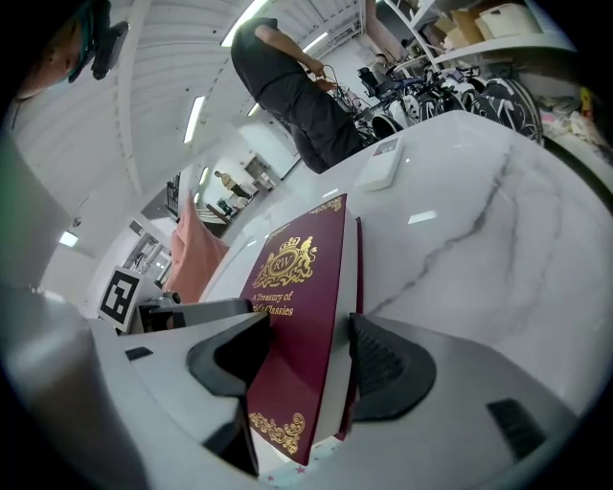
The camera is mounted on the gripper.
whats closer to the camera pixel 413,318 or pixel 416,247 Going with pixel 413,318.
distance camera pixel 206,308
Use mm. Roughly 106 millimetres from the viewpoint.
How far from pixel 432,321 is pixel 413,318? Use mm. About 14 millimetres.
In this picture, how far from the camera is pixel 432,321? Use mm. 75 millimetres or so.
is pixel 313,325 further away than 60 millimetres from cam
(yes/no) Yes
How far away from the viewer does pixel 204,243 sit? Use mm. Maybe 748 millimetres.
